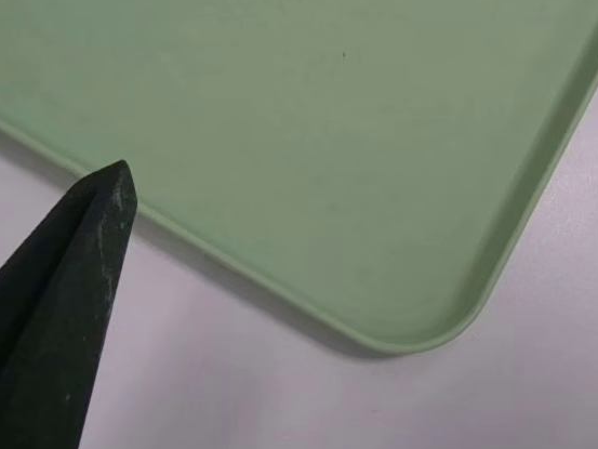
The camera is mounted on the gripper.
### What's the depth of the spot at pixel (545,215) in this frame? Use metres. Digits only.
0.260

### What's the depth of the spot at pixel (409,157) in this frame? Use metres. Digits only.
0.254

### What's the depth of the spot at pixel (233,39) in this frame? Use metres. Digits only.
0.253

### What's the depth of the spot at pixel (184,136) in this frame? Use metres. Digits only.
0.247

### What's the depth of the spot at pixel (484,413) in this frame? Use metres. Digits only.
0.249

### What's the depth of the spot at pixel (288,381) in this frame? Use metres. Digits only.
0.244

